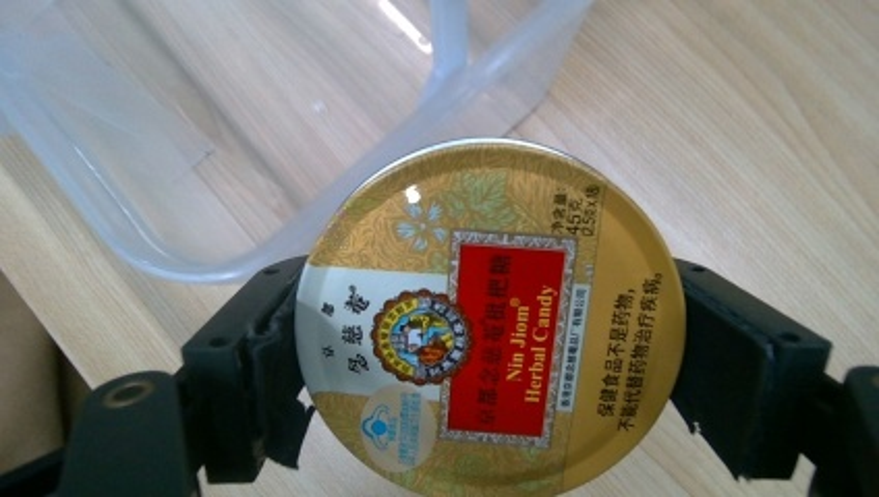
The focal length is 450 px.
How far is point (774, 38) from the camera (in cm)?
23.2
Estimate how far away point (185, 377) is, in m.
0.06
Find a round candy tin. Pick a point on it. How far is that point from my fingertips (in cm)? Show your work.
Where the fingertips would meet: at (474, 274), depth ≈ 11.2 cm
Round candy tin: at (490, 307), depth ≈ 6.8 cm
Forward = object depth − fingertip depth = 6.8 − 11.2 = -4.4 cm
Right of the fingertips ≈ -0.1 cm
Down from the fingertips ≈ 0.2 cm
Straight-line distance = √(forward² + right² + down²) = √((-4.4)² + (-0.1)² + 0.2²) = 4.4 cm
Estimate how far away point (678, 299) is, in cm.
6.7
